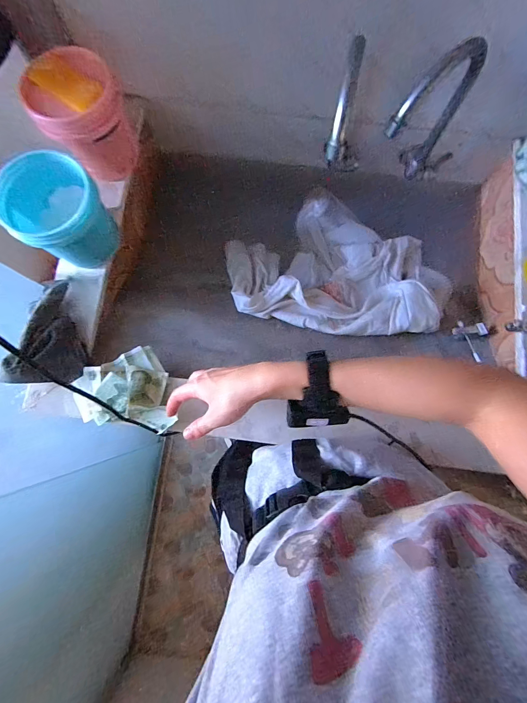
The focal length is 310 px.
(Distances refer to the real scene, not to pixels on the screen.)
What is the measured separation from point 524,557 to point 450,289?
559 millimetres

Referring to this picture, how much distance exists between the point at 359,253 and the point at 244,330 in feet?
0.923

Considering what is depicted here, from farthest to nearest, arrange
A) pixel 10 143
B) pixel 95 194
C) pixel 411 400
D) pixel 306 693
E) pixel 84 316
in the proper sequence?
1. pixel 10 143
2. pixel 84 316
3. pixel 95 194
4. pixel 411 400
5. pixel 306 693

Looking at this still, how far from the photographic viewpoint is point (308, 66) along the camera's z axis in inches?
20.42

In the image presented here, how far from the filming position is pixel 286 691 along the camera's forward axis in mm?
140

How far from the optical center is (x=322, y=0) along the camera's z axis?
459 mm

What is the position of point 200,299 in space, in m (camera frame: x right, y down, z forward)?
(-0.119, -0.099, 0.596)

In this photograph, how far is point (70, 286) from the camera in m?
0.483

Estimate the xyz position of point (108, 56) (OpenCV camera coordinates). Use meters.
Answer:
(-0.249, -0.473, 0.502)

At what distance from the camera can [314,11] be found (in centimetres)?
47.0

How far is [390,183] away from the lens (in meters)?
0.616

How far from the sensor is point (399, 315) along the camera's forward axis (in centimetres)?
54.7

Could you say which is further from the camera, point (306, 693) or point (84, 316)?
point (84, 316)

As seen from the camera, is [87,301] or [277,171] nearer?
[87,301]

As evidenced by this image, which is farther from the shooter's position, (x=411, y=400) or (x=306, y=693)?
(x=411, y=400)

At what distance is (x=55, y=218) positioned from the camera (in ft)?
1.544

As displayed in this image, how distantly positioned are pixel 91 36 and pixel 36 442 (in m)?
0.694

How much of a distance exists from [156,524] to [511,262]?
1365 mm

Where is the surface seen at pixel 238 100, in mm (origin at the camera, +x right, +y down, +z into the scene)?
(-46, -455, 567)

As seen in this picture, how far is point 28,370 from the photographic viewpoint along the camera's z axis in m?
0.427

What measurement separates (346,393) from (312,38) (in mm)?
567

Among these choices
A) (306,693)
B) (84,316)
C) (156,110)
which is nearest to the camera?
(306,693)

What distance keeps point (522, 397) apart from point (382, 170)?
0.521 m
